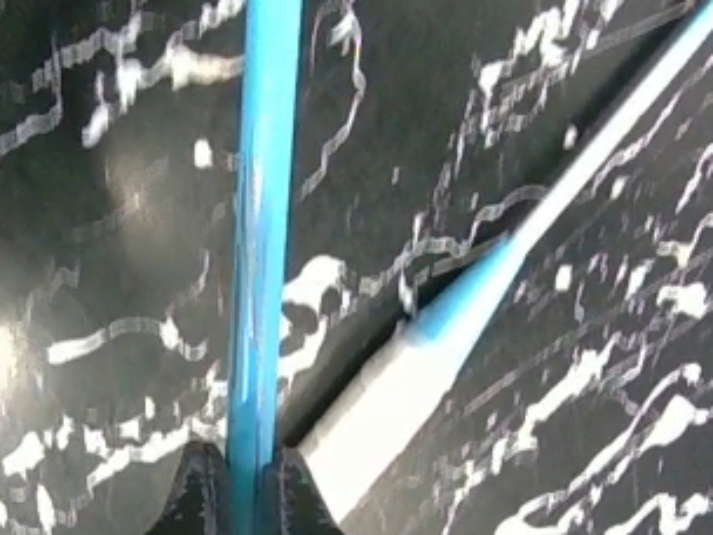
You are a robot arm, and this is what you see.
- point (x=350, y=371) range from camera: 12 inches
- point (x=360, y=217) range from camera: 12 inches
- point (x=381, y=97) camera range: 12 inches
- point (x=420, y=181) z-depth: 12 inches
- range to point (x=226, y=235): 11 inches
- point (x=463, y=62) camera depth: 12 inches
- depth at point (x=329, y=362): 12 inches
